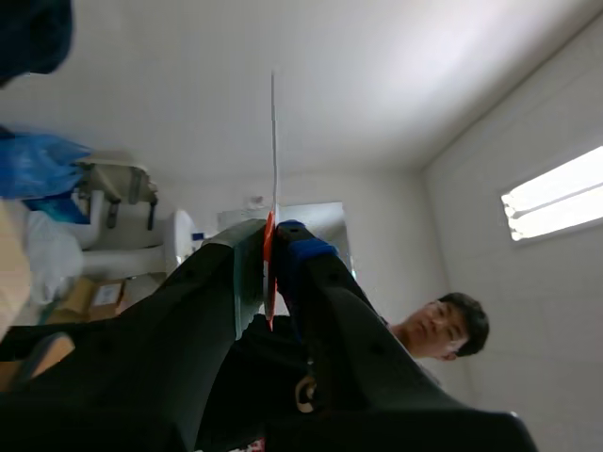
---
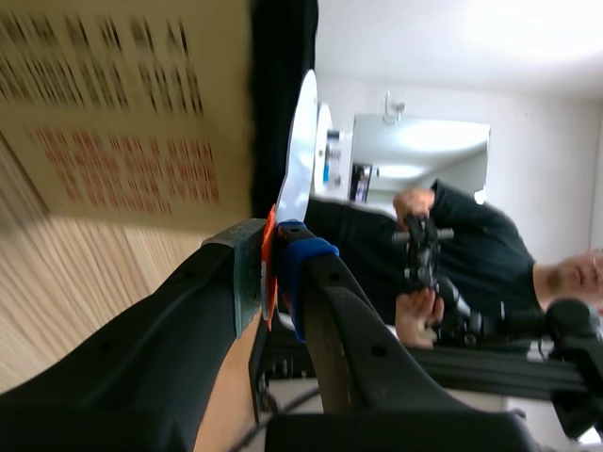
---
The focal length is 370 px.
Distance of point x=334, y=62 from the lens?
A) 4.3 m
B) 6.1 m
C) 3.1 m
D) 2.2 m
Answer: D) 2.2 m
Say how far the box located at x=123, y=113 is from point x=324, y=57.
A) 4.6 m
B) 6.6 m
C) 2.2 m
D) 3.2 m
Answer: C) 2.2 m
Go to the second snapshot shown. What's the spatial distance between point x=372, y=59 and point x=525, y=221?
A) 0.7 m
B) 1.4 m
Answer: B) 1.4 m
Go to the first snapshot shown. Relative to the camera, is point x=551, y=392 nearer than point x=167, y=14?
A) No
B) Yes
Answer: A) No
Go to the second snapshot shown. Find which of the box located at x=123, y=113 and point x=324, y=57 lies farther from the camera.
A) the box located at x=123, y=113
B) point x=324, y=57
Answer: B) point x=324, y=57
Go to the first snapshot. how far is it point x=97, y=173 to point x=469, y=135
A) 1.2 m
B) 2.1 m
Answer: B) 2.1 m
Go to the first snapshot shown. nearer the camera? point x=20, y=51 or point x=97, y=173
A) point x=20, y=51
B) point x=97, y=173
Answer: A) point x=20, y=51
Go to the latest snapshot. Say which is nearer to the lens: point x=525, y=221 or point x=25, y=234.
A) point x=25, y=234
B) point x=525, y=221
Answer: A) point x=25, y=234
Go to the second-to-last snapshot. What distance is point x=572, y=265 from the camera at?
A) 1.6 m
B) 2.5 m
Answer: A) 1.6 m
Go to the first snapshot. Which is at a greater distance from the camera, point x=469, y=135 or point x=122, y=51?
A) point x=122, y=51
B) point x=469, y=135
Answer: B) point x=469, y=135
